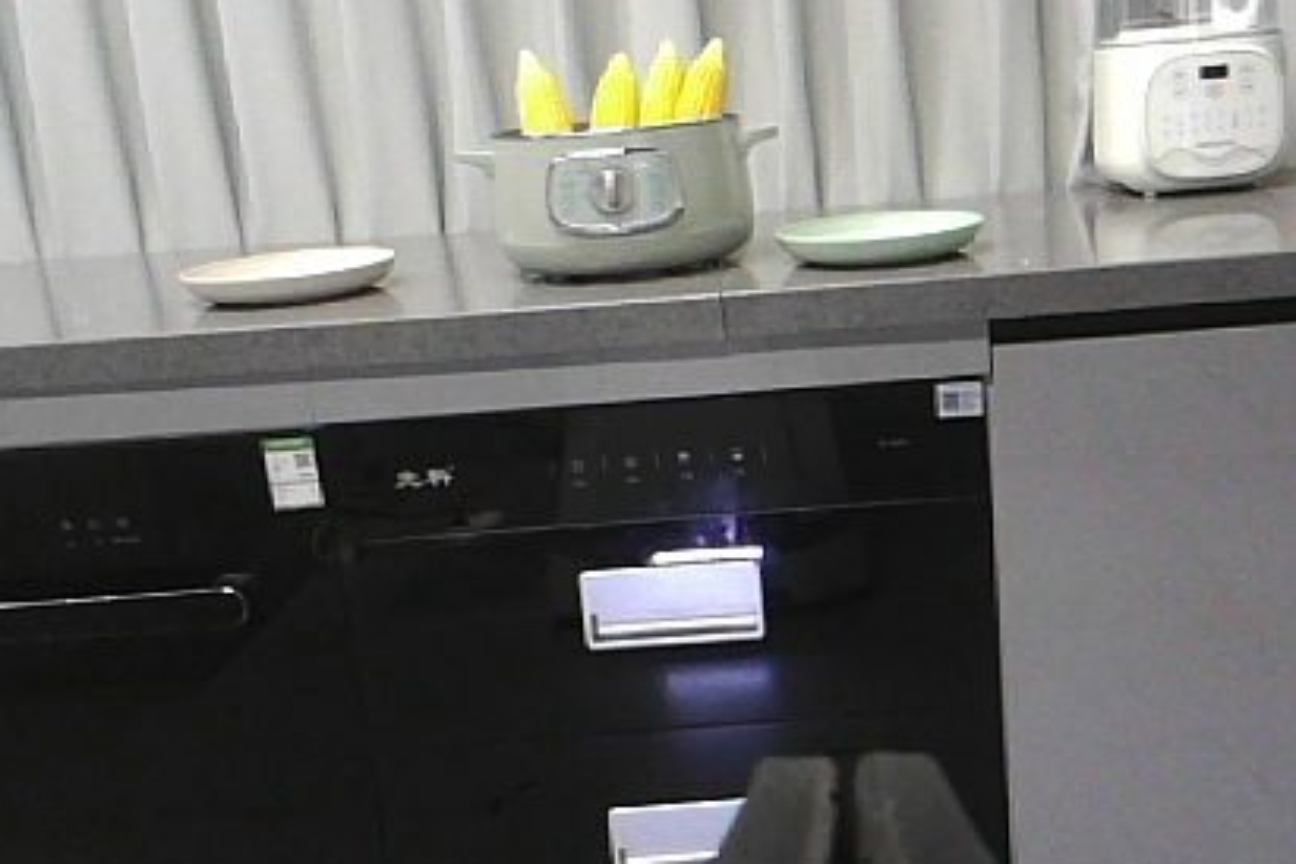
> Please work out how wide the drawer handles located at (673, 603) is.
0.09 meters.
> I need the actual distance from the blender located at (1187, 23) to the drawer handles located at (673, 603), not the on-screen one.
0.88 meters.
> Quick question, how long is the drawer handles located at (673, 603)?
0.16 meters.
